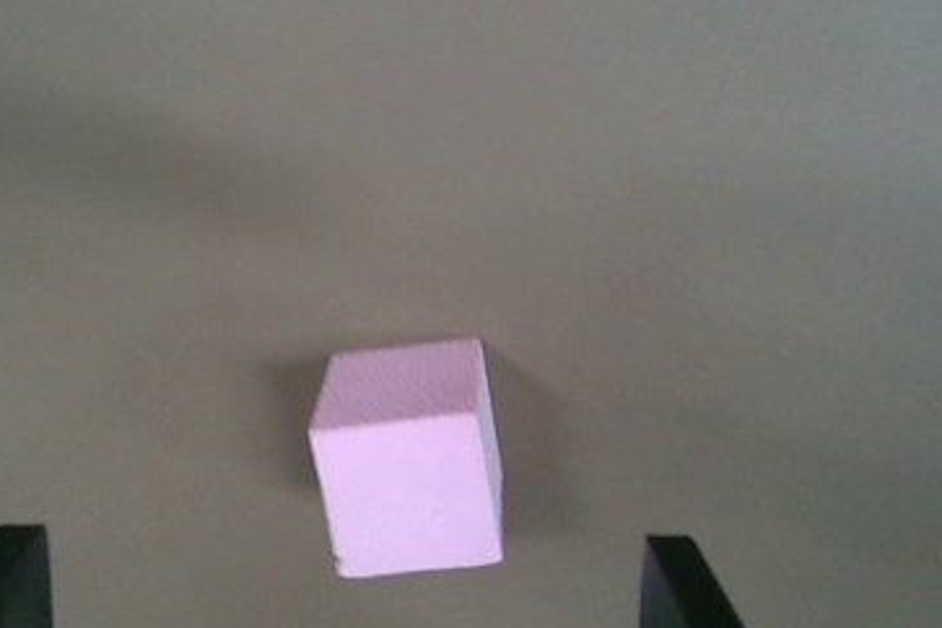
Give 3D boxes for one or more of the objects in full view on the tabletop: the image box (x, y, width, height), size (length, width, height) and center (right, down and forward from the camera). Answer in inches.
1. pink cube: [309, 340, 194, 239], [2.5, 2.4, 2.5], [-0.8, 1.9, 15.1] in

